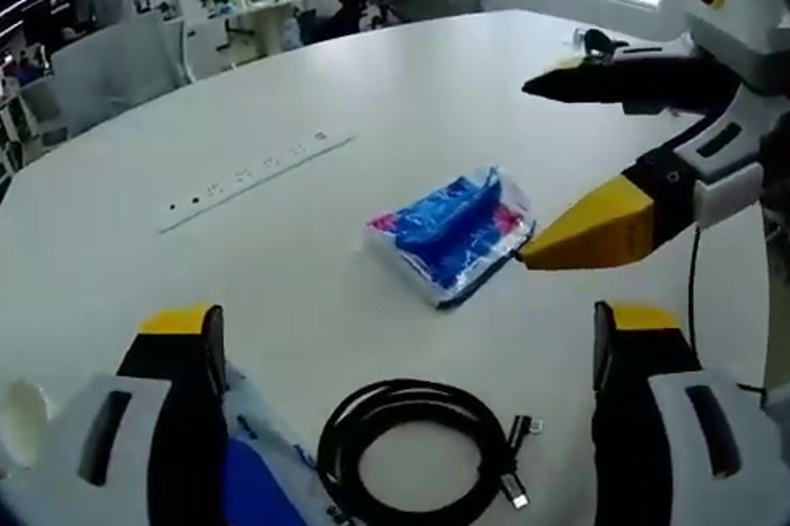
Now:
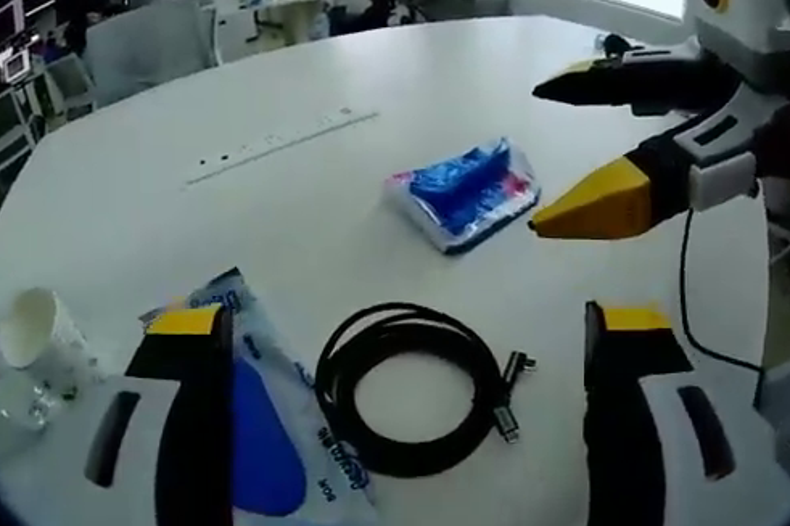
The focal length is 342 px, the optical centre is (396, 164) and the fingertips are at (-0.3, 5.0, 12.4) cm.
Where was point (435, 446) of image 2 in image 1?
[442, 514]
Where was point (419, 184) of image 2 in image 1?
[405, 233]
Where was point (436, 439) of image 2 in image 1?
[444, 508]
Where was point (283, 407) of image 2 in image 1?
[290, 488]
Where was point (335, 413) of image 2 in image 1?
[340, 491]
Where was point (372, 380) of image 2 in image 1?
[376, 451]
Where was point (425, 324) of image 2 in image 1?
[427, 392]
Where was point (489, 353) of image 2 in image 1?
[495, 419]
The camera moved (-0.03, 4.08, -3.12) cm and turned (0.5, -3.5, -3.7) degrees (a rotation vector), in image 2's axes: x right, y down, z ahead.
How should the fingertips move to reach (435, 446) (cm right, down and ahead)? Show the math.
In image 1: (442, 514)
Lens distortion: too large to triangulate
Estimated depth: about 13.7 cm
Right of the camera: about 2.1 cm
Down from the camera: about 15.3 cm
From the fingertips = (right, down, depth) - fingertips = (2.1, 15.3, 13.7) - (-0.3, 5.0, 12.4) = (2.4, 10.3, 1.3) cm
Between the fingers? no
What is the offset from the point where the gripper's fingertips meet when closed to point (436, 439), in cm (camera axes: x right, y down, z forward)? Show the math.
In image 1: (444, 508)
Lens distortion: too large to triangulate
Estimated depth: about 14.0 cm
Right of the camera: about 2.2 cm
Down from the camera: about 15.0 cm
From the fingertips = (right, down, depth) - fingertips = (2.2, 15.0, 14.0) - (-0.3, 5.0, 12.4) = (2.5, 10.0, 1.6) cm
Between the fingers? no
